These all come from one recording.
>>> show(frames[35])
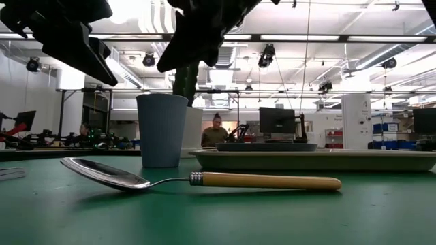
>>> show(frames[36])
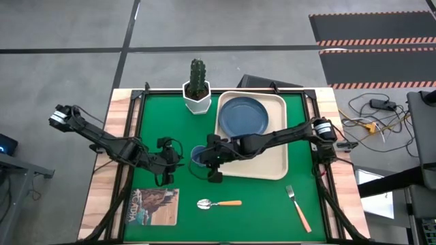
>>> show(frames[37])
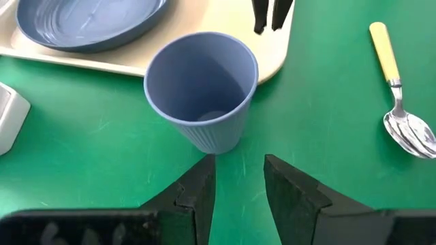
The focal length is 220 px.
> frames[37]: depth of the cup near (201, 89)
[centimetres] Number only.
22.5
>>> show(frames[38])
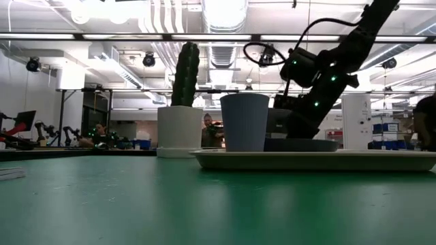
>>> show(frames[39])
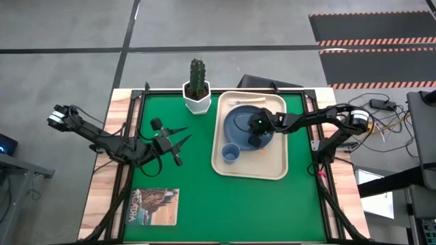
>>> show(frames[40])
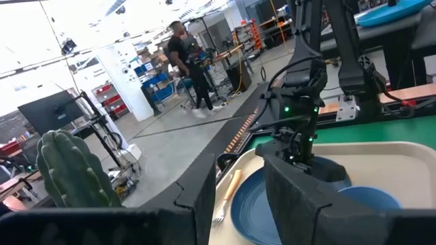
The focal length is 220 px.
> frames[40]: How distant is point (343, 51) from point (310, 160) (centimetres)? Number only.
31.9
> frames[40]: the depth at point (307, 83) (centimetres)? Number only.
39.2
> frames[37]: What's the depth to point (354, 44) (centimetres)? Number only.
28.7
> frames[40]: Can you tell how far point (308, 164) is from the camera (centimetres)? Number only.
39.7
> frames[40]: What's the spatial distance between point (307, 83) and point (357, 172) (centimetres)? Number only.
24.9
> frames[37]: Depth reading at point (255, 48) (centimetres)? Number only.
29.6
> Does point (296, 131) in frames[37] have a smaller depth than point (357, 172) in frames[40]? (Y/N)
Y
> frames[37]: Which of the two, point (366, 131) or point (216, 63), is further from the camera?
point (366, 131)
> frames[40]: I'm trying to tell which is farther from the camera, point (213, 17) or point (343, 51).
point (213, 17)
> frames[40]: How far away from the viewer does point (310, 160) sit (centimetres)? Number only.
39.8
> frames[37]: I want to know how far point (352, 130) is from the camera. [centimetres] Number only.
24.0
